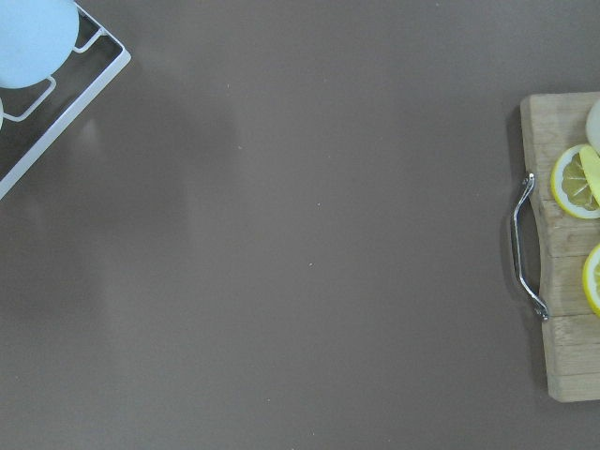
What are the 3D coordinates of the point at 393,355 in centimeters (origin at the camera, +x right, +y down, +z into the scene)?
(7.2, 10.0, 34.0)

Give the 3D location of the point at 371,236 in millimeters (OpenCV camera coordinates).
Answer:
(57, 7, 346)

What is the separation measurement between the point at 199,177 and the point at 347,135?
123 mm

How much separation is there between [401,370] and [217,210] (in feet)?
0.62

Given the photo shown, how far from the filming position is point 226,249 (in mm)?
343

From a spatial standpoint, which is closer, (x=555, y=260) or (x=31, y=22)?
(x=31, y=22)

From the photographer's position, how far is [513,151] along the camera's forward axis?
35.4cm

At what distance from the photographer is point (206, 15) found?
0.36 m

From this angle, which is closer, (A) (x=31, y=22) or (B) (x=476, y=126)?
(A) (x=31, y=22)

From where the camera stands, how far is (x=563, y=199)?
33.2 cm

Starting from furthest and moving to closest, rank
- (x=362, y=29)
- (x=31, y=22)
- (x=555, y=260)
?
(x=362, y=29)
(x=555, y=260)
(x=31, y=22)

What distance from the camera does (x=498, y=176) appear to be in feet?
1.16

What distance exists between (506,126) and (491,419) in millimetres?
233

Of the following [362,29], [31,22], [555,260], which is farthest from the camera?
[362,29]

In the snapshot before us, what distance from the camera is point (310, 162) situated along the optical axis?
1.146 feet

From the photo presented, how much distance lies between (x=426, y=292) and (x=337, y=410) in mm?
114

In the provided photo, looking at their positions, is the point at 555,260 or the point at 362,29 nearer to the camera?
the point at 555,260

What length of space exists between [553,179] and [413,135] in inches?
4.35

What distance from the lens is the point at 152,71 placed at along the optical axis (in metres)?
0.35

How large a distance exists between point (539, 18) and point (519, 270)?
0.695 ft

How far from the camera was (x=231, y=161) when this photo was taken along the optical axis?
1.141 feet

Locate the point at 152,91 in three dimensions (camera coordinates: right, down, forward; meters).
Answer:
(-0.119, -0.110, 0.351)

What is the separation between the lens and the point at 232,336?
1.108 ft
